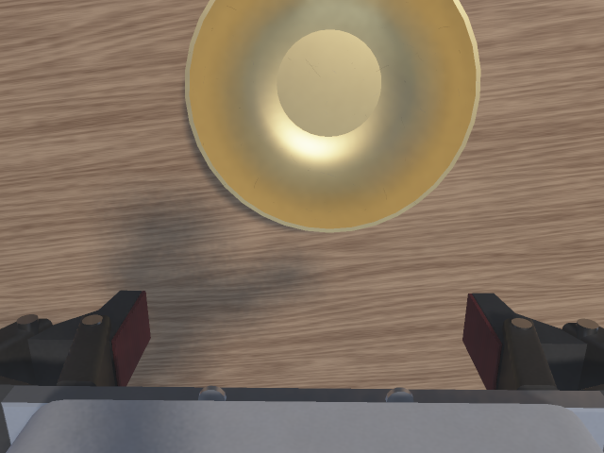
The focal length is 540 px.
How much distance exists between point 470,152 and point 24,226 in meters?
0.380

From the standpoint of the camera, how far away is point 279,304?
1.618 ft

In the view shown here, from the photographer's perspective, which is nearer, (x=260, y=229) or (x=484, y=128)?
(x=484, y=128)

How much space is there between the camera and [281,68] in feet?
1.351

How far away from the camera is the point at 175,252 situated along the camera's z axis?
18.70 inches

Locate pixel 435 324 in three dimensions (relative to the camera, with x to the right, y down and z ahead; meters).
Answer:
(0.122, 0.090, 0.499)

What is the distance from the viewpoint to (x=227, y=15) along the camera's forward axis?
36.7 cm

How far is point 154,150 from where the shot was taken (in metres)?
0.441

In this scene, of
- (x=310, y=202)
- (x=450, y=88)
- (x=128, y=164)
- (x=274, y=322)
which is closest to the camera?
(x=450, y=88)

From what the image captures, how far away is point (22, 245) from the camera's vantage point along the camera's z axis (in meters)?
0.474

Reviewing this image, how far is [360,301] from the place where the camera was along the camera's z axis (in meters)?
0.491

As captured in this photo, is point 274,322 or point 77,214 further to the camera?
point 274,322

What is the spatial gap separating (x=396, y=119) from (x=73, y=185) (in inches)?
10.64

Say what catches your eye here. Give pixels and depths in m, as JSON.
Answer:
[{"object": "bowl", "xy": [332, 104], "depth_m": 0.421}]

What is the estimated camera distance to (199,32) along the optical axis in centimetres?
34.9

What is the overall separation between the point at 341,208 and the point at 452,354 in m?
0.199

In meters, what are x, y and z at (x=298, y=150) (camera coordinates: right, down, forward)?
(-0.003, -0.060, 0.432)

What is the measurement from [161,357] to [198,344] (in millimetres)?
39
